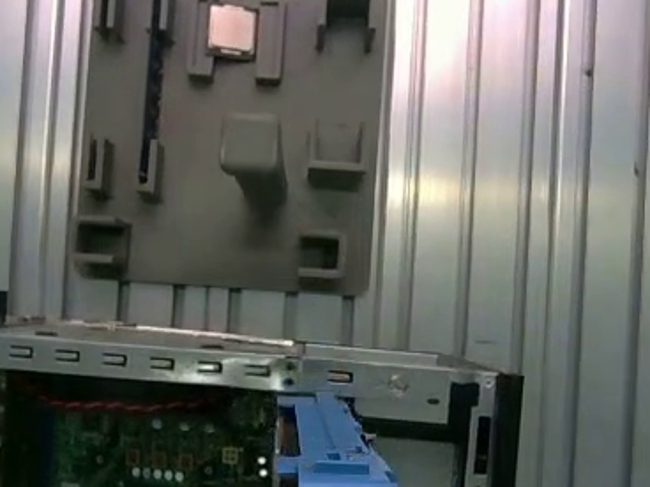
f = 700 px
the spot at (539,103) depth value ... 51.3 centimetres.
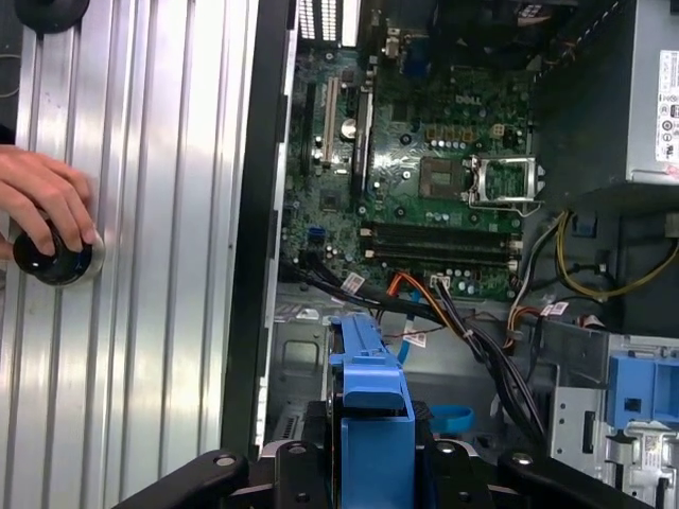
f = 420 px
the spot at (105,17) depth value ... 44.9 centimetres.
